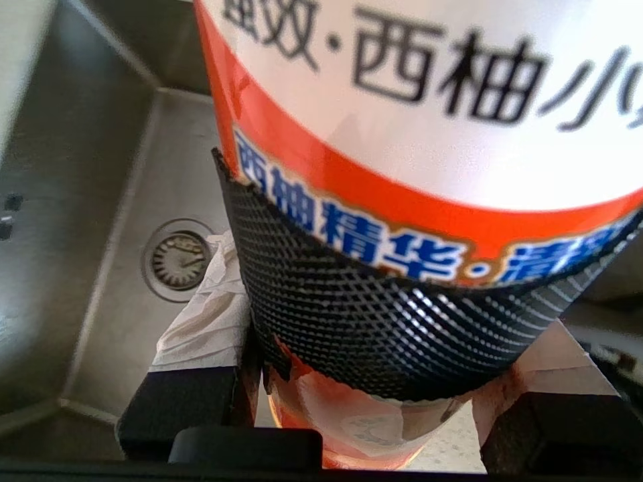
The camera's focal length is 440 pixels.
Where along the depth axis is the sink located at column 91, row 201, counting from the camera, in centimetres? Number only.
56.5
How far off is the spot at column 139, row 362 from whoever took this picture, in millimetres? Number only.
593
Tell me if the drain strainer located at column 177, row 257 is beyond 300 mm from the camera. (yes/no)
yes
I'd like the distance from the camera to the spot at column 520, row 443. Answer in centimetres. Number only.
8.1
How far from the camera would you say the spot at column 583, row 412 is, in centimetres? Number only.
7.8
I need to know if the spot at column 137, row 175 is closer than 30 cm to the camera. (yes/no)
no
